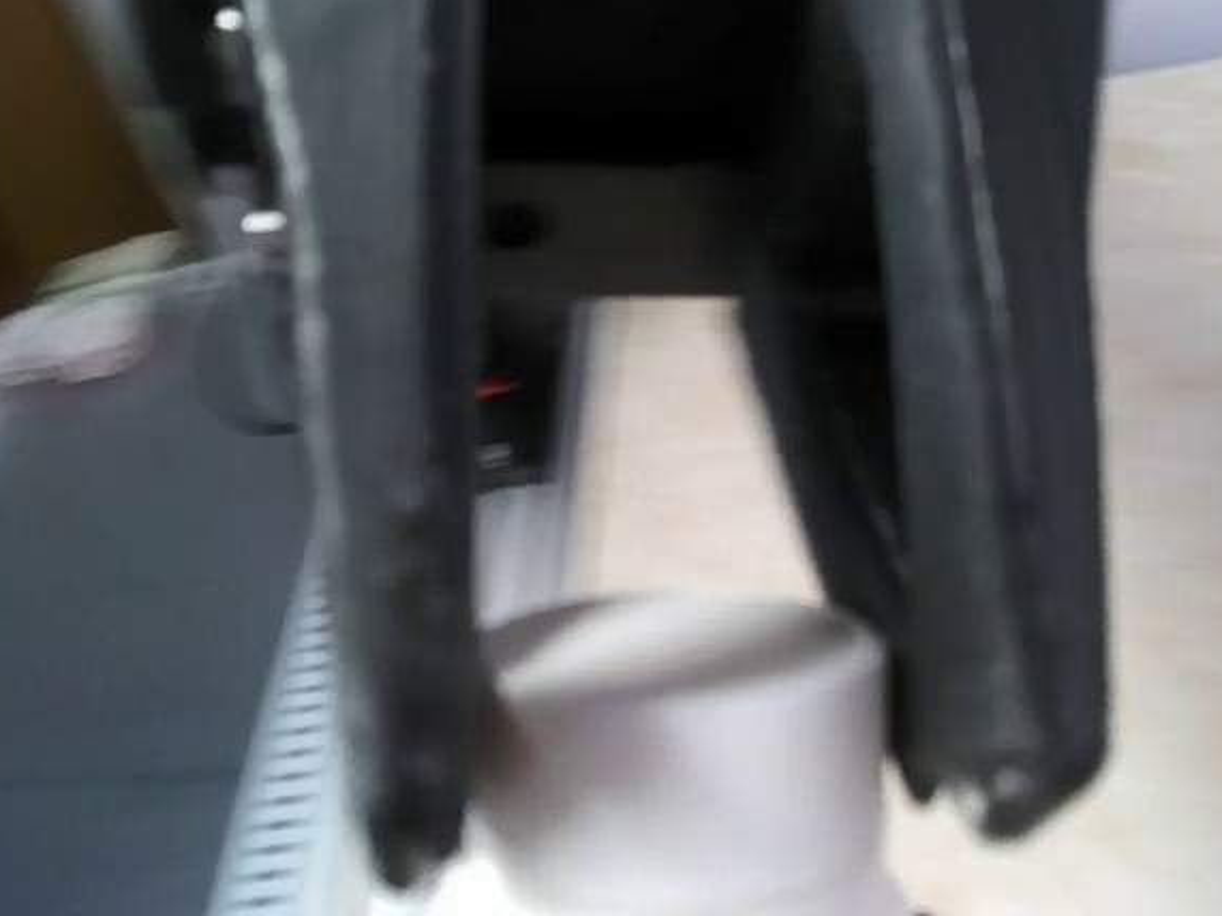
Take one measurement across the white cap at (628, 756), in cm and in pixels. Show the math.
True size ≈ 2.4 cm
Endpoints: (491, 756), (880, 756)
Size in pixels = 880 − 491 = 389 px
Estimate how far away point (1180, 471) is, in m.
0.415
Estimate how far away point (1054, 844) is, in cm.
32.3
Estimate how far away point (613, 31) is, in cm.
9.9
